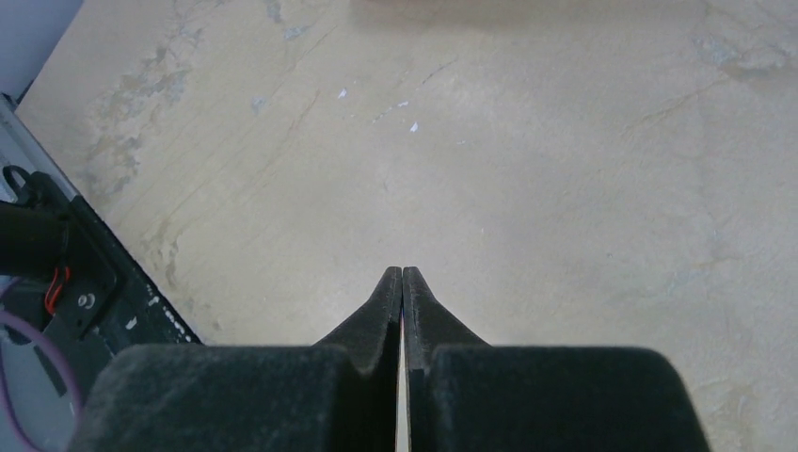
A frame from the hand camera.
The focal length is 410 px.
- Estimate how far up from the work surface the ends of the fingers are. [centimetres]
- around 11.4 centimetres
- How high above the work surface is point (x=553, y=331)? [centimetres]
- around 0.0 centimetres
